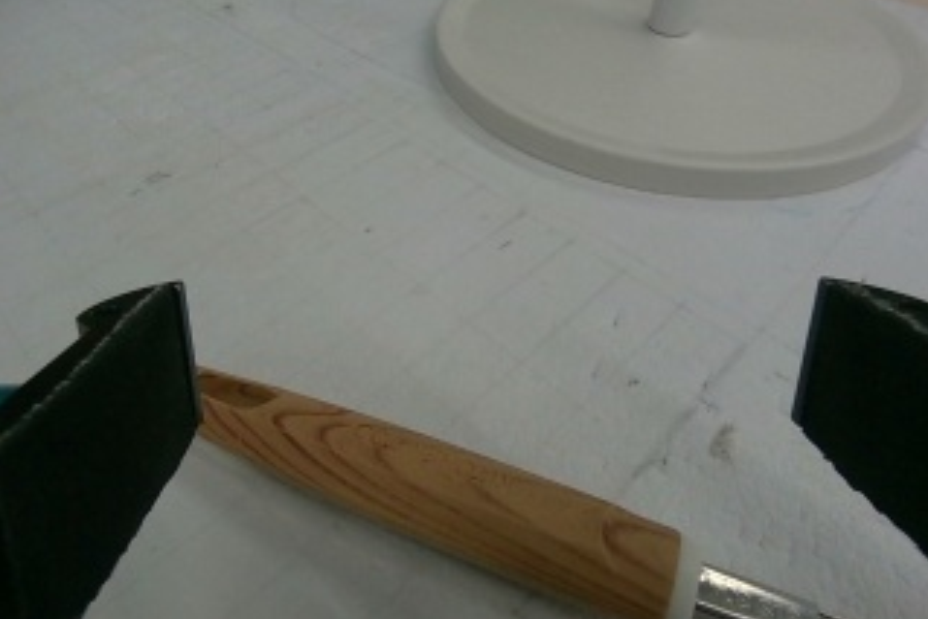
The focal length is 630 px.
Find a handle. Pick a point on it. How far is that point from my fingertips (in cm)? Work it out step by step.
Where the fingertips would meet: pixel (476, 315), depth ~ 11.2 cm
Handle: pixel (437, 489), depth ~ 12.5 cm
Ahead = object depth - fingertip depth = 12.5 - 11.2 = 1.3 cm
Right of the fingertips ~ -0.7 cm
Down from the fingertips ~ 3.5 cm
Straight-line distance = sqrt(ahead**2 + right**2 + down**2) = sqrt(1.3**2 + (-0.7)**2 + 3.5**2) = 3.8 cm
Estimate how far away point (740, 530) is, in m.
0.13
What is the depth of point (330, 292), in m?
0.18
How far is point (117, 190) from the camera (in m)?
0.22
